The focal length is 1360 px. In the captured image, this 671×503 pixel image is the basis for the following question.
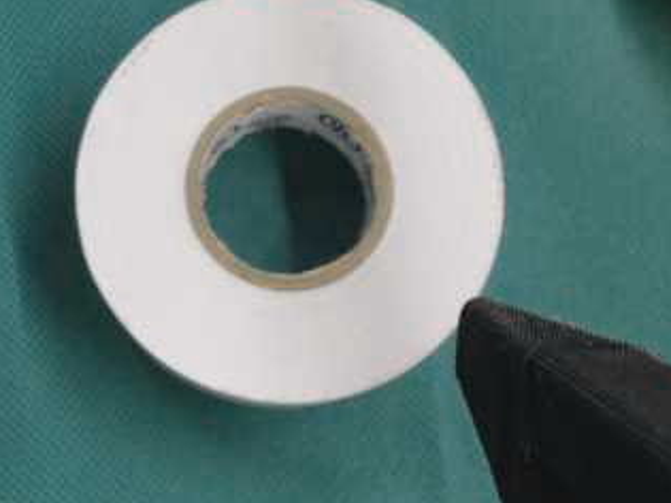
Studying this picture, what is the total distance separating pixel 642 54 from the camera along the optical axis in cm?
27.2

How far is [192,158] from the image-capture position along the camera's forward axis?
240mm

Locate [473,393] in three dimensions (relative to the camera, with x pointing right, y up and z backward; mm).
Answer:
(16, -17, -162)

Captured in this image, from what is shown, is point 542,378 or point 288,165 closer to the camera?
point 542,378

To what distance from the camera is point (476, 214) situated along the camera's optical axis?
244mm

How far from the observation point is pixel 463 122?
24.7 centimetres

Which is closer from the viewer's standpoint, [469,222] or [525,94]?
[469,222]

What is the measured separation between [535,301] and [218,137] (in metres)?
0.068

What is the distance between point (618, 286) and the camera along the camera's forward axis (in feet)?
0.865

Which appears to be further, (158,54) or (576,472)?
(158,54)

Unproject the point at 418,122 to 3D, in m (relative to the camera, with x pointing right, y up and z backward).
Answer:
(0.015, 0.023, -0.246)

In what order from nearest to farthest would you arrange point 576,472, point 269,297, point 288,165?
point 576,472 → point 269,297 → point 288,165

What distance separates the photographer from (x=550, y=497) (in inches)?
5.56

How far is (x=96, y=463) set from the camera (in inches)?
9.65

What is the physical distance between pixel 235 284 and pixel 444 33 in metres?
0.069

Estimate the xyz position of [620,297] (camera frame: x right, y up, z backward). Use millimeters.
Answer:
(53, -9, -263)

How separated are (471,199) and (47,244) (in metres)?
0.078

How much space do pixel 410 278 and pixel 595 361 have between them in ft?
0.357

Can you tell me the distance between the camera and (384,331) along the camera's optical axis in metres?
0.239

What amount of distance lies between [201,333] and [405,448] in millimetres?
46

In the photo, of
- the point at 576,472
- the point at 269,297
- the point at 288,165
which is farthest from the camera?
the point at 288,165

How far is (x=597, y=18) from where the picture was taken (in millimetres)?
272

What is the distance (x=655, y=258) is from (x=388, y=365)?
0.061m
